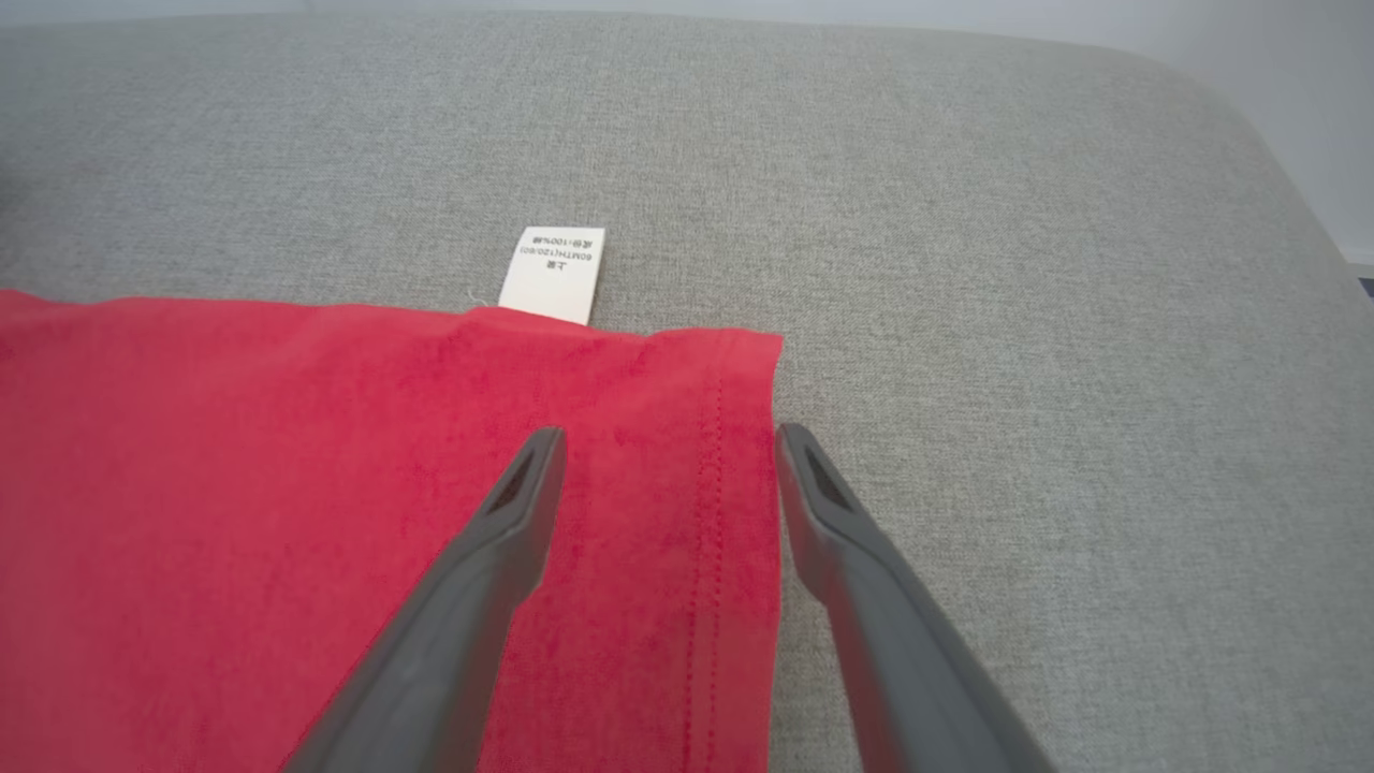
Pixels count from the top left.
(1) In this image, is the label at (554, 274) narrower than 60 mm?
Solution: Yes.
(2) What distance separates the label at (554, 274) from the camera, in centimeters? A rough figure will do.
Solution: 16
